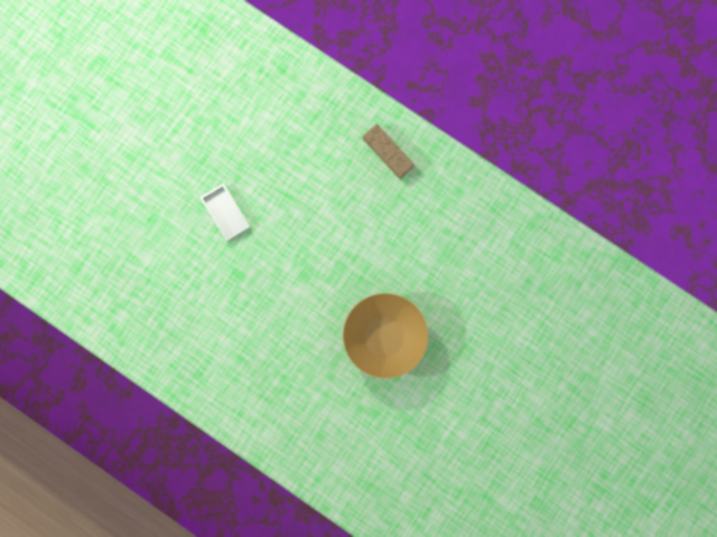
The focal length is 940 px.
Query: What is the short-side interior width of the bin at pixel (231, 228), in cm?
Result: 3.1 centimeters
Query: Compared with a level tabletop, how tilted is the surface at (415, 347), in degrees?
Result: 51 degrees
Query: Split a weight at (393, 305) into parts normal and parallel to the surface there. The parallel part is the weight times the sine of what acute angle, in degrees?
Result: 50 degrees
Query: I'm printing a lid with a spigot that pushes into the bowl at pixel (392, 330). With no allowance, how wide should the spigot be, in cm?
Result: 10.5 centimeters
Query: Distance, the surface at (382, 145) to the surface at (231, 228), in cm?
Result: 22.6 centimeters
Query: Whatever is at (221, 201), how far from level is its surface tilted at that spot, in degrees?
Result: 0 degrees
